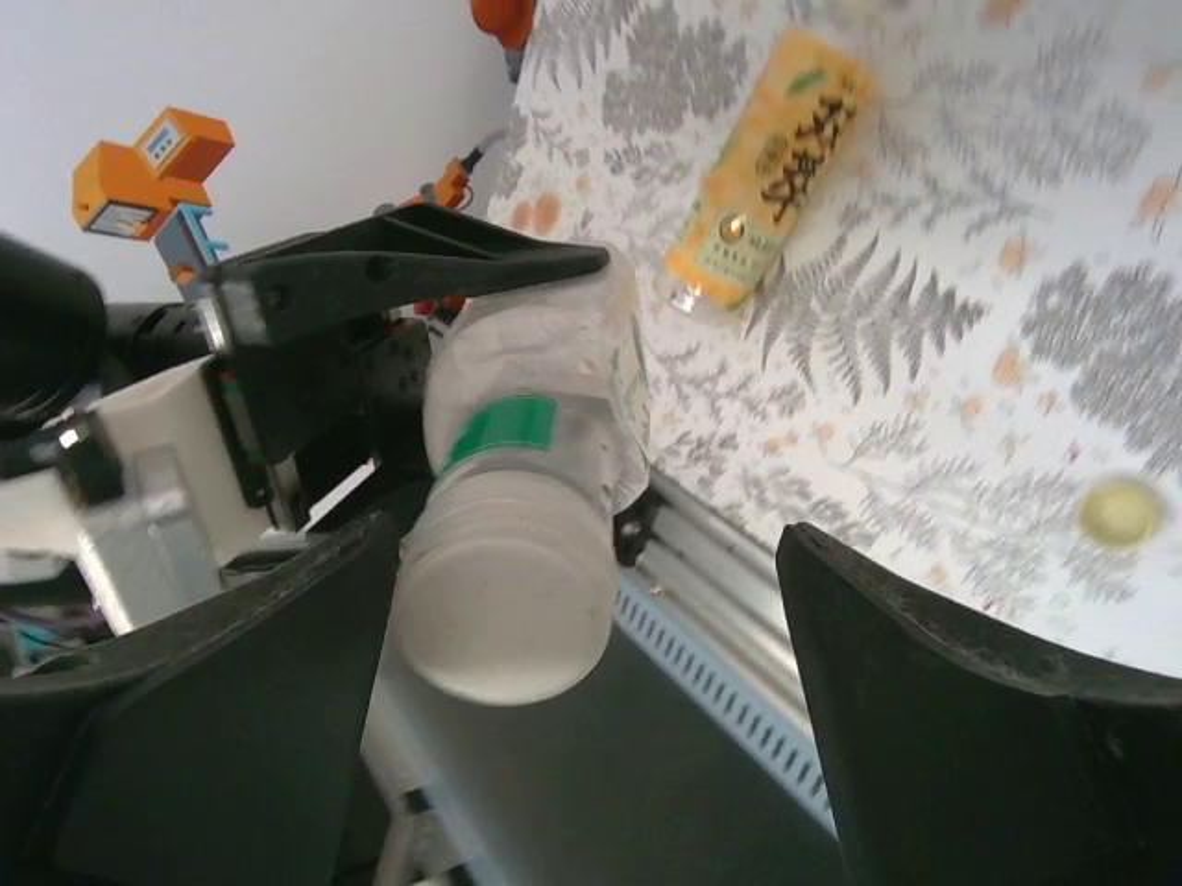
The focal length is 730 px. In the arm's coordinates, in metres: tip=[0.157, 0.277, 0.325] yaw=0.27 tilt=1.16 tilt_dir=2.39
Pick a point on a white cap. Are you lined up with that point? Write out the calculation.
White cap: at (508, 600)
Where the gripper would land, going straight down: (586, 533)
Gap right in the picture ~ 0.010 m (as if seen from straight overhead; perspective puts the point's pixel left of the landing spot)
Gap up in the picture ~ -0.009 m
Picture right, in the arm's axes = (cos(yaw), sin(yaw)) = (cos(0.27), sin(0.27)) = (0.964, 0.267)
Picture up, in the arm's axes = (-sin(yaw), cos(yaw)) = (-0.267, 0.964)
Move = gap right * picture right + gap up * picture up = 0.010 * (0.964, 0.267) + (-0.009) * (-0.267, 0.964) = (0.012, -0.006) m
New position = tip + move = (0.157, 0.277) + (0.012, -0.006) = (0.169, 0.271) m
Length of the move = sqrt(0.012**2 + (-0.006)**2) = 0.013 m
Lined up (within 0.02 m)? 0.013 < 0.02, so yes
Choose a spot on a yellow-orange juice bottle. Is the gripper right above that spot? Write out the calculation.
Yellow-orange juice bottle: at (772, 167)
Where the gripper would land, going straight down: (586, 533)
Gap right in the picture ~ -0.141 m (as if seen from straight overhead; perspective puts the point's pixel right of the landing spot)
Gap up in the picture ~ 0.187 m
Picture right, in the arm's axes = (cos(yaw), sin(yaw)) = (cos(0.27), sin(0.27)) = (0.964, 0.267)
Picture up, in the arm's axes = (-sin(yaw), cos(yaw)) = (-0.267, 0.964)
Move = gap right * picture right + gap up * picture up = -0.141 * (0.964, 0.267) + 0.187 * (-0.267, 0.964) = (-0.186, 0.143) m
New position = tip + move = (0.157, 0.277) + (-0.186, 0.143) = (-0.029, 0.420) m
Length of the move = sqrt((-0.186)**2 + 0.143**2) = 0.235 m
Lined up (within 0.02 m)? 0.235 >= 0.02, so no
